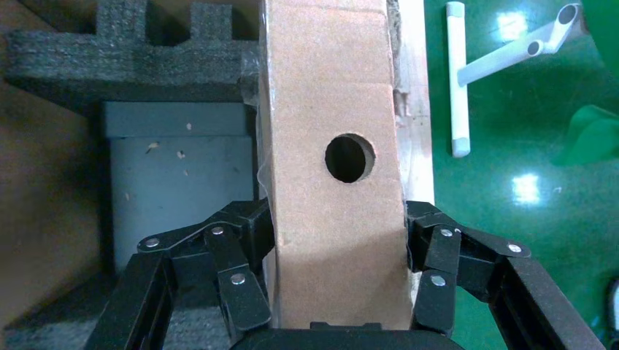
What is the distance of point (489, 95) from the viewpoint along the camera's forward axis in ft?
3.45

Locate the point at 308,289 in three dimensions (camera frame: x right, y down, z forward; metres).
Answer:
(-0.001, 0.042, 0.120)

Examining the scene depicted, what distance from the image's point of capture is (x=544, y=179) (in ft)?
3.66

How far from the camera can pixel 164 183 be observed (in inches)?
15.21

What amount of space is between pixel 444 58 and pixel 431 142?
29.2 cm

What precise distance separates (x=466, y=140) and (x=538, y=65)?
386 mm

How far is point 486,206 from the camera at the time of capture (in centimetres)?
107.8

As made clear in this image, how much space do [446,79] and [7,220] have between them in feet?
3.52

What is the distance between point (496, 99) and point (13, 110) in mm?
1196

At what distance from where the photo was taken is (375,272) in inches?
4.88

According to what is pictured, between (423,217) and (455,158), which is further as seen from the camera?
(455,158)

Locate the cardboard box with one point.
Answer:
(336,183)

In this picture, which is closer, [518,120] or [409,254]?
[409,254]

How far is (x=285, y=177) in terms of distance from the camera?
0.12m

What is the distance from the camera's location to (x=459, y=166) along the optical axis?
104.8 cm

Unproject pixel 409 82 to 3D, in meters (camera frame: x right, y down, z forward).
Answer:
(0.281, -0.277, 0.909)

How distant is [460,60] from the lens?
1.00 metres
